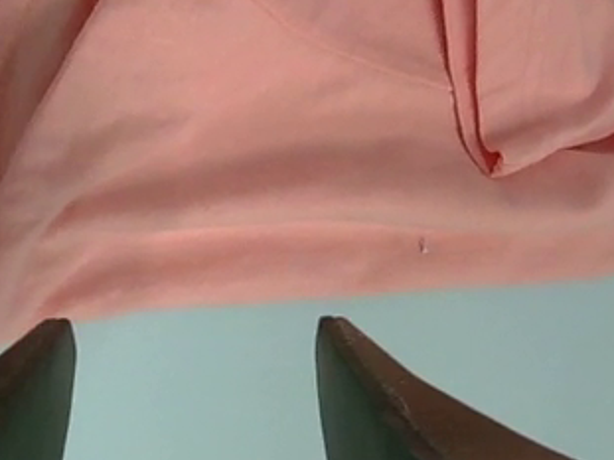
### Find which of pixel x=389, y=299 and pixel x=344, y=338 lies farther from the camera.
pixel x=389, y=299

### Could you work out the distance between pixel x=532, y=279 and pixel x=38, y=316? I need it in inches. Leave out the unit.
7.9

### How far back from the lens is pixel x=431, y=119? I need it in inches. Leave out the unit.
10.2

